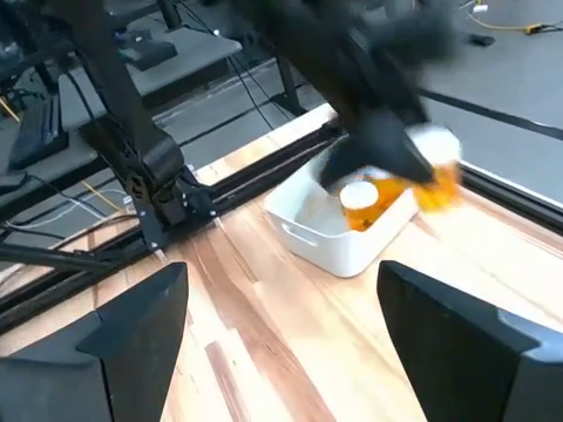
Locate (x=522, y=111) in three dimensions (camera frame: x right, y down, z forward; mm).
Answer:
(1267, -524, 2101)

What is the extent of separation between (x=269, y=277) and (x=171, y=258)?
177mm

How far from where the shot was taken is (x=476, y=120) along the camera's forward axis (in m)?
2.15

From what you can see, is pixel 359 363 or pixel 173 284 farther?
pixel 359 363

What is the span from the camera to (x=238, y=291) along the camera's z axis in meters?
0.50

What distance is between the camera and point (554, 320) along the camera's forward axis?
375 millimetres

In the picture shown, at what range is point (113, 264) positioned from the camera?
0.59 metres

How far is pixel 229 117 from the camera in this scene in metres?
3.03

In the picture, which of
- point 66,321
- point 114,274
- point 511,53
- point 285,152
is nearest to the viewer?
point 66,321

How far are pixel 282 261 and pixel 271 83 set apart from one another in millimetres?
3009

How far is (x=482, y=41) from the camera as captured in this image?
2884mm

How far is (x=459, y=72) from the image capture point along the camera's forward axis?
8.620 feet

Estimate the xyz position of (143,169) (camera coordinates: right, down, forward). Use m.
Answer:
(-0.199, -0.060, 0.533)

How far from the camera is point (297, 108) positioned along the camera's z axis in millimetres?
2831

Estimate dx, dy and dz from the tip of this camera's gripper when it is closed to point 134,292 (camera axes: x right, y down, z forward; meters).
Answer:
(-0.034, -0.001, -0.028)

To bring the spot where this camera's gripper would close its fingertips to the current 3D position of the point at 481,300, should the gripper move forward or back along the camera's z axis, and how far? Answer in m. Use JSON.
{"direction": "back", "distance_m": 0.028}

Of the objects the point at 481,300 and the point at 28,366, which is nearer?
the point at 28,366

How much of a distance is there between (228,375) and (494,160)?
6.064ft

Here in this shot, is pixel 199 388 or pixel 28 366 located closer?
pixel 28 366

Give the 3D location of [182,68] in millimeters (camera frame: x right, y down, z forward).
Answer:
(-242, -347, 906)

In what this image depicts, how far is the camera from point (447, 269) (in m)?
0.45

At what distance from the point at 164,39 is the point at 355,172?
1059 mm

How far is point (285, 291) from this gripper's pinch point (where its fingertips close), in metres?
0.38

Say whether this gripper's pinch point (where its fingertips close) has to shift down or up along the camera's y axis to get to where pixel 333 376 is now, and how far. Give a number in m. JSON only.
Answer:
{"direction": "down", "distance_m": 0.147}

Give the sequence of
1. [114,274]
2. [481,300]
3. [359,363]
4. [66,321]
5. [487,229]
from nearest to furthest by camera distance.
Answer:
[481,300], [359,363], [487,229], [66,321], [114,274]

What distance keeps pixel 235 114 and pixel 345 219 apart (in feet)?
8.77

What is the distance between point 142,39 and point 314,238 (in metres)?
0.95
